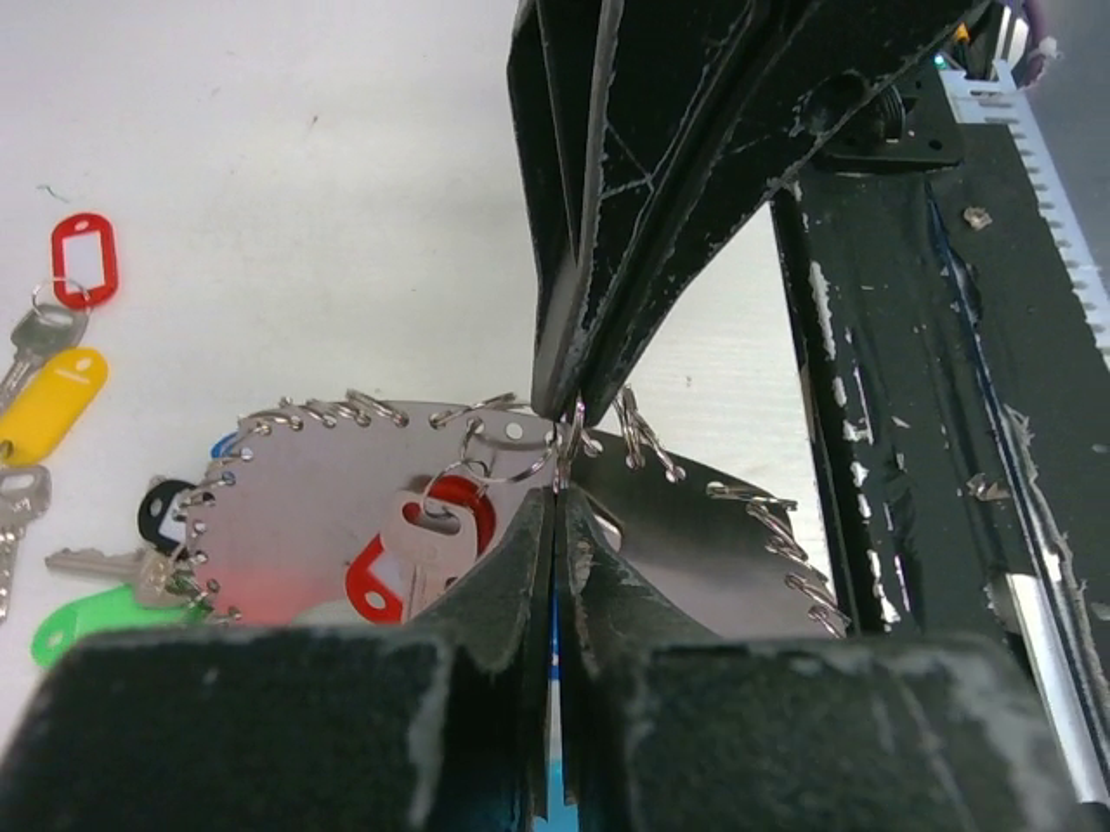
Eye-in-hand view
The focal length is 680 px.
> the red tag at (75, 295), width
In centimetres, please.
2.5 cm
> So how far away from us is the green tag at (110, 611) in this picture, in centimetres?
20.9 cm
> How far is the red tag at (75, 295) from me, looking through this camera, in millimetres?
256 mm
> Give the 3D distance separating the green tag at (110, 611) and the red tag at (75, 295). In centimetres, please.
12.5 cm
